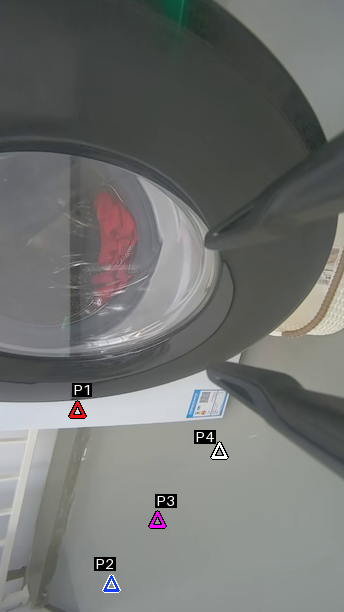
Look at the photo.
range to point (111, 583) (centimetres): 102.1
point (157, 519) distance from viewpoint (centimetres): 86.4
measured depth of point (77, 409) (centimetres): 48.4
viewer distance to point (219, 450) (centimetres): 71.4
